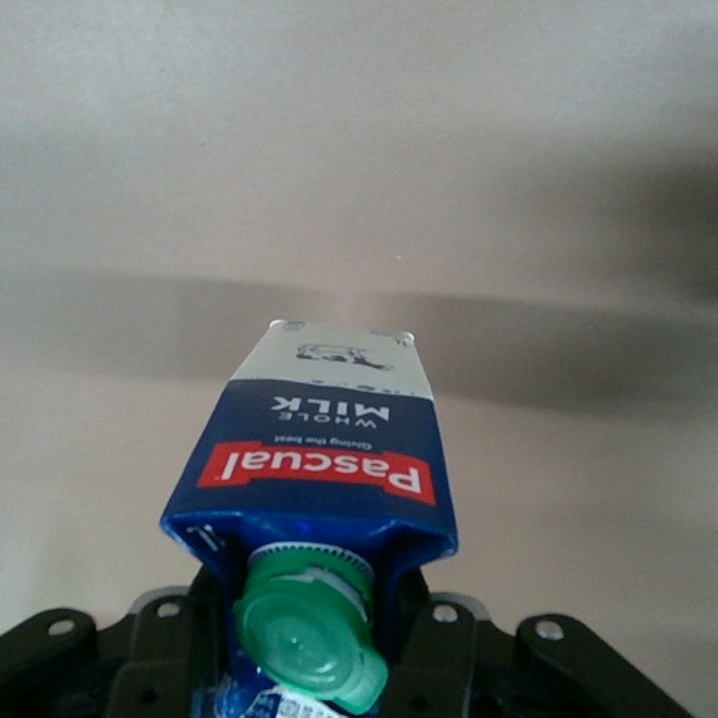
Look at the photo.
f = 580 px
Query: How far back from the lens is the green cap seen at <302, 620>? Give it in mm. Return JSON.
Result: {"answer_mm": 117}
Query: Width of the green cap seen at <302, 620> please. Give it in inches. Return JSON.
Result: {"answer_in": 1.1}
